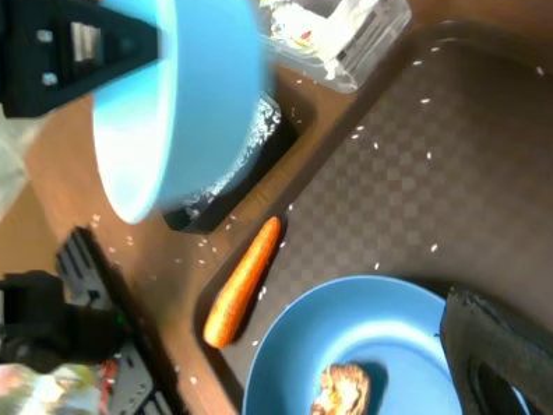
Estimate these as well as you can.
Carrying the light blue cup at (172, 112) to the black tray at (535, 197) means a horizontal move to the right in the frame.
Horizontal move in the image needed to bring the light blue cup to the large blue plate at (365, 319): right.
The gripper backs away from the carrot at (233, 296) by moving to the left.
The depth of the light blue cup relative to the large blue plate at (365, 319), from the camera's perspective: closer.
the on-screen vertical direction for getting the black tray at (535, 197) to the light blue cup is up
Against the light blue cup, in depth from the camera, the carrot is farther.
